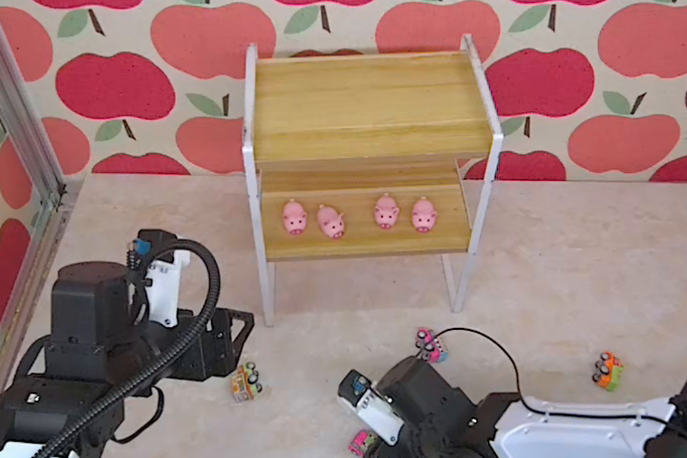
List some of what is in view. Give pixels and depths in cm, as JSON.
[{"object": "pink toy pig", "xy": [294, 218], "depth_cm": 94.3}, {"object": "pink toy pig front", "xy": [423, 213], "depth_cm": 95.0}, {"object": "pink toy pig", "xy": [332, 223], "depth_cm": 93.6}, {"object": "wooden two-tier shelf white frame", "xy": [351, 155], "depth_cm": 80.2}]
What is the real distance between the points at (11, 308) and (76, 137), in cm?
30.5
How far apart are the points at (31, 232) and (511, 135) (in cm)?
85.3
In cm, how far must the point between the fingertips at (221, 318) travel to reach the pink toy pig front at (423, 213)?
32.7
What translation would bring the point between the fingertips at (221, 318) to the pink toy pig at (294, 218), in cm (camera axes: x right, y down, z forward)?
6.8, -11.9, 17.2
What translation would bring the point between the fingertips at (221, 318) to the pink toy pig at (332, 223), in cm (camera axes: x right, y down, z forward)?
11.8, -11.2, 16.5
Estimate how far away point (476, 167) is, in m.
1.26
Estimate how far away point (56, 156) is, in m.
1.23
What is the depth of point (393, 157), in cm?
80.8
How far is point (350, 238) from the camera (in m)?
0.95
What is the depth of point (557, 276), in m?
1.11
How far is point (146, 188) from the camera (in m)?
1.24
